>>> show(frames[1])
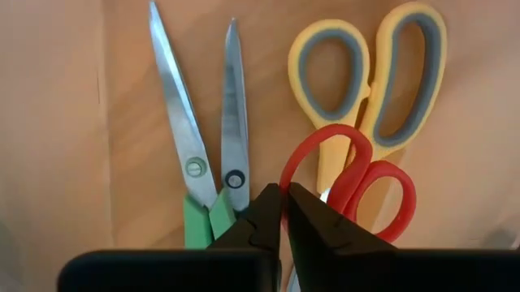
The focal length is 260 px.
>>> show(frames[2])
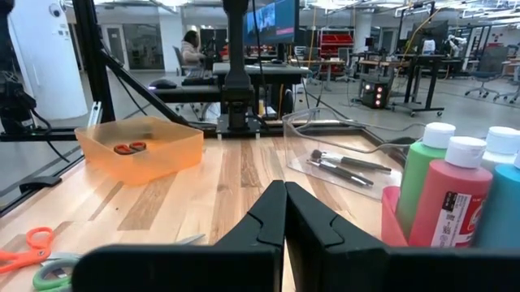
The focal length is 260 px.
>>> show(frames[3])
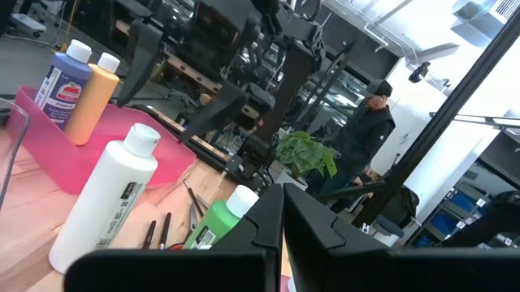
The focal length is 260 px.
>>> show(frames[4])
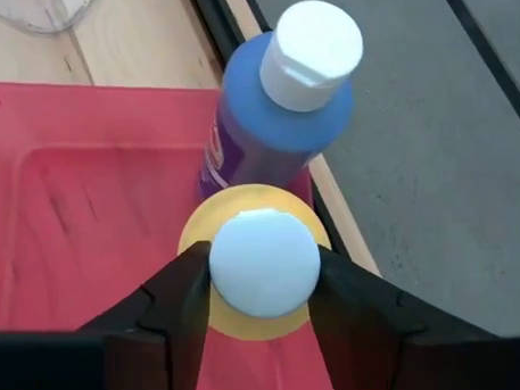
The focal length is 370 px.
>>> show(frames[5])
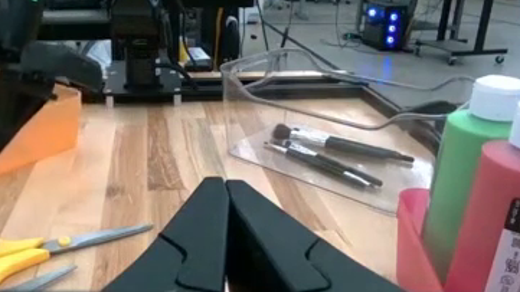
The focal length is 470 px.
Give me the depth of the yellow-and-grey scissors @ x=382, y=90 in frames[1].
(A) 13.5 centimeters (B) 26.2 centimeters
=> A
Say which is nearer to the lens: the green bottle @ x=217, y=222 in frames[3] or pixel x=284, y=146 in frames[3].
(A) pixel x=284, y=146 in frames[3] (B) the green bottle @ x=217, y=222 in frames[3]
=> B
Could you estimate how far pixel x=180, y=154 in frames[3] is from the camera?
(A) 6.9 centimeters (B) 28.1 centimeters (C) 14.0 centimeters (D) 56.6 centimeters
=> D
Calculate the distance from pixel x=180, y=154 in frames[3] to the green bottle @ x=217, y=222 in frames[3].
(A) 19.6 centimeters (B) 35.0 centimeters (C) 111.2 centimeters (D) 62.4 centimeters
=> B
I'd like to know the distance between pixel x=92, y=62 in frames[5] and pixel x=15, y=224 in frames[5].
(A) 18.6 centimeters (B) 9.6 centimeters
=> A
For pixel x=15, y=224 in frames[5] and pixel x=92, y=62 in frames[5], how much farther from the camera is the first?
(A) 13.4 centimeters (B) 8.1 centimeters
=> B
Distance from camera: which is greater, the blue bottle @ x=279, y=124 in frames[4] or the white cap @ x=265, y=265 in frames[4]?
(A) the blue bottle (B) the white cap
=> A
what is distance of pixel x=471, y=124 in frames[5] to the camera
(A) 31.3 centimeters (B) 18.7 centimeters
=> A
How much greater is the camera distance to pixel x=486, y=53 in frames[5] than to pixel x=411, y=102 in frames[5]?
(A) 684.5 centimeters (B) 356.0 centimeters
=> B
